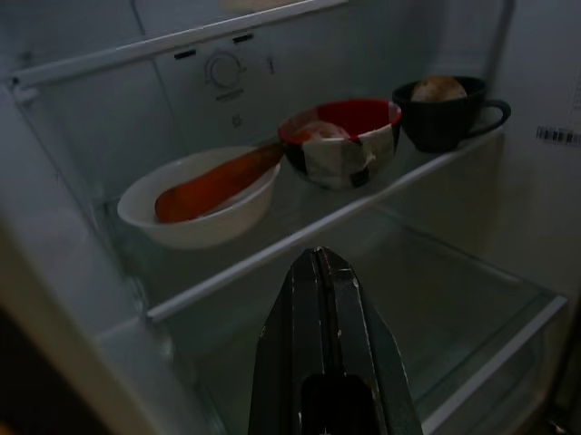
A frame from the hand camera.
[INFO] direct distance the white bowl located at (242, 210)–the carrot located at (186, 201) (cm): 7.7
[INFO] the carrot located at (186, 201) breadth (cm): 3.2
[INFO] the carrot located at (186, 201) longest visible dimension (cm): 13.5
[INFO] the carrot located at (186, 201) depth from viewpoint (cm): 35.6
